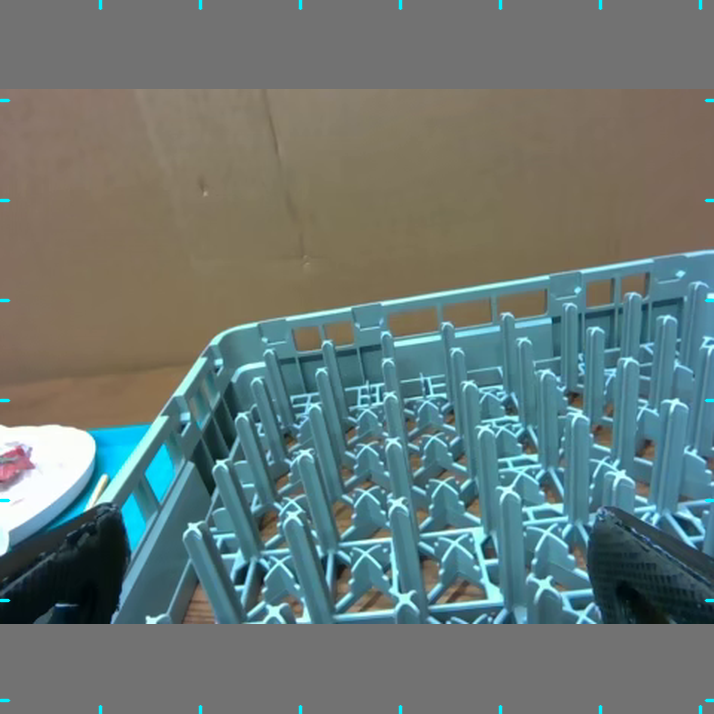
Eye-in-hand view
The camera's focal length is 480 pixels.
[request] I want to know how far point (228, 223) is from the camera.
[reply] 60.0 cm
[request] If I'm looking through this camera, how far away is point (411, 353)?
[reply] 48.7 cm
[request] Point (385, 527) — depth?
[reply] 33.7 cm
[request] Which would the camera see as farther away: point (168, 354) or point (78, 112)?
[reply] Point (168, 354)
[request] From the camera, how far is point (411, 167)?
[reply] 54.4 cm
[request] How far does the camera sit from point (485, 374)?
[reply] 48.0 cm
